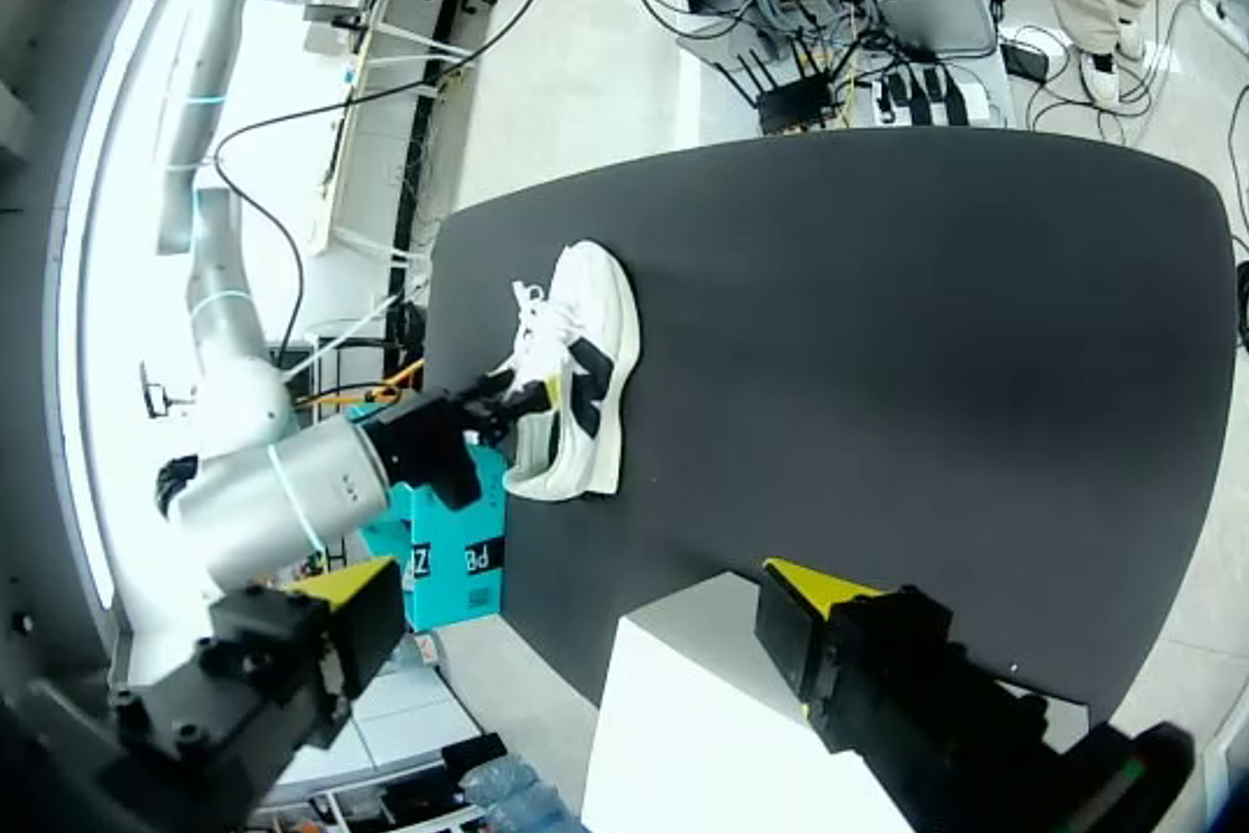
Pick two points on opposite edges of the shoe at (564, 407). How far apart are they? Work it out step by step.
True size ≈ 28.1 cm
Edges: (551, 501), (588, 243)
Size in the image = √((588 − 551)² + (501 − 243)²) = 261 px
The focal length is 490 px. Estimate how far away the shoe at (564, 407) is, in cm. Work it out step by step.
Depth = focal length × true size ÷ size in the image = 490 × 28.1 ÷ 261 = 52.8 cm
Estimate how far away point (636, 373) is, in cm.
52.1
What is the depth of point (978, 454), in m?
0.255
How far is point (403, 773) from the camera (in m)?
2.173
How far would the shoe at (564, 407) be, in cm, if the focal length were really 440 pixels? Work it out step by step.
Depth = focal length × true size ÷ size in the image = 440 × 28.1 ÷ 261 = 47.4 cm
